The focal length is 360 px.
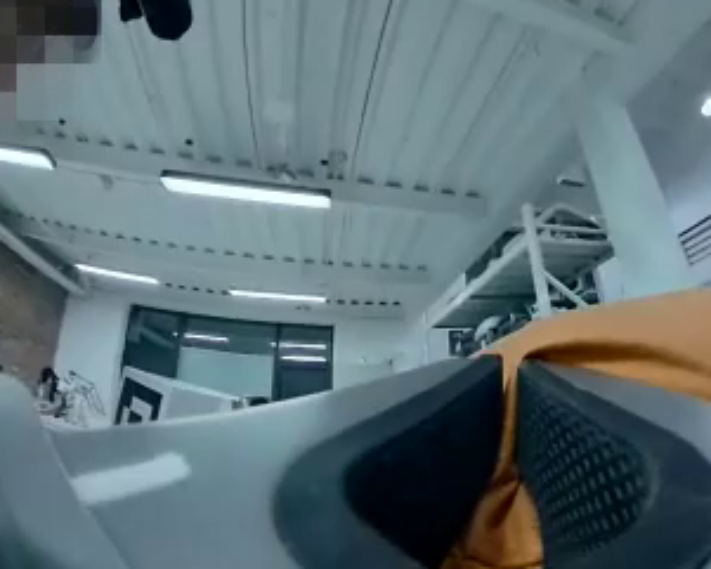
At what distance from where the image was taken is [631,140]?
4.461 feet

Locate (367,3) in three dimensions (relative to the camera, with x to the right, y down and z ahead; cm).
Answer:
(-5.2, -129.7, 143.0)

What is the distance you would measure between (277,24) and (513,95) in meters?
1.414

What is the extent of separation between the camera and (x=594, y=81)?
1442 millimetres

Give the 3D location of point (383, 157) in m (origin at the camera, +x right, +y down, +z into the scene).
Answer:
(0.169, -0.918, 2.575)

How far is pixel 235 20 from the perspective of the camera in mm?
1633

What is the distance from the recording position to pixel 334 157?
264.2 cm

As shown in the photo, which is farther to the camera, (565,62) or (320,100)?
(320,100)

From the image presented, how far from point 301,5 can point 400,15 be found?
496 millimetres

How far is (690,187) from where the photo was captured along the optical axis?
16.469 feet

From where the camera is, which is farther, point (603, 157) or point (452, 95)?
point (452, 95)

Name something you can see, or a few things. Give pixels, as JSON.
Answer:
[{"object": "cloth", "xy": [494, 525]}]

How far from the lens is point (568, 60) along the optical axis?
1479mm

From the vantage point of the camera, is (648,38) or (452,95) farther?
(452,95)

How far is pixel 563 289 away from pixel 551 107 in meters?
1.301

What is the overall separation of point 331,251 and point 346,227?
65.5cm

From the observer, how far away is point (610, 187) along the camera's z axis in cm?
138.5

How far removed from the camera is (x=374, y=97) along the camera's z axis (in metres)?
2.029
